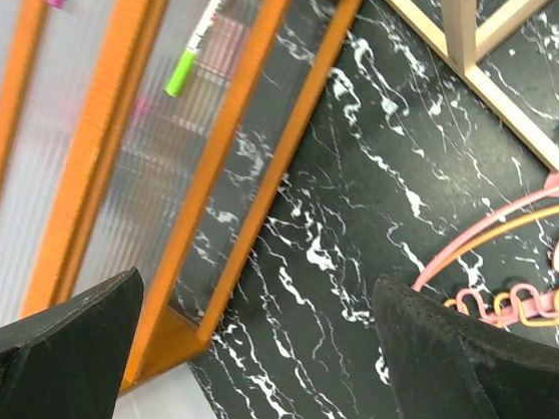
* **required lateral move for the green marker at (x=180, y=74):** Left.
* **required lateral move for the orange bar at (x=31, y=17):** Left.
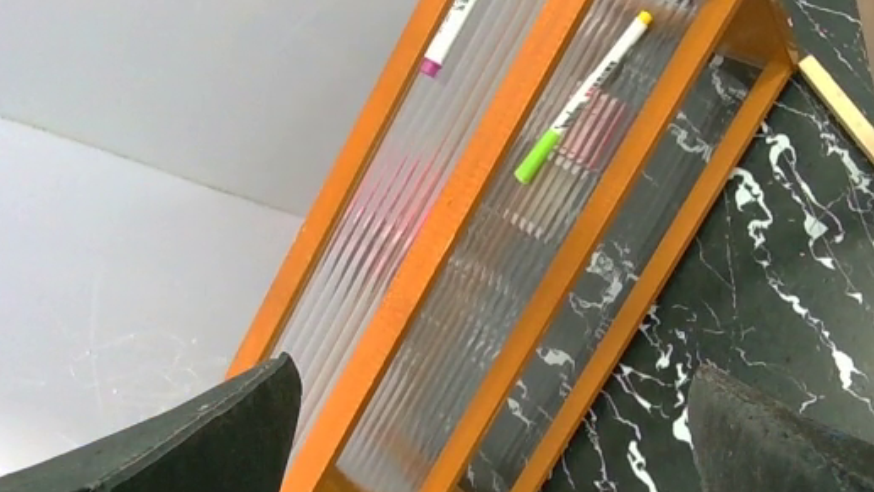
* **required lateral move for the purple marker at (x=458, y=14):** Left.
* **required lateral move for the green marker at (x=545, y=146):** Right.
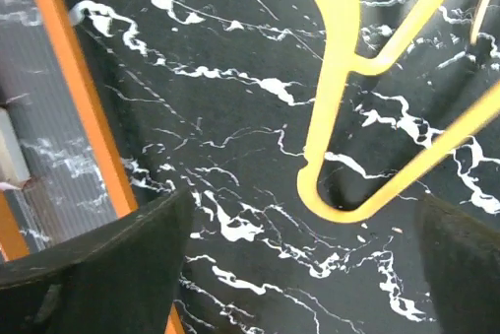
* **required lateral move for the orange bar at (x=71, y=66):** Left.
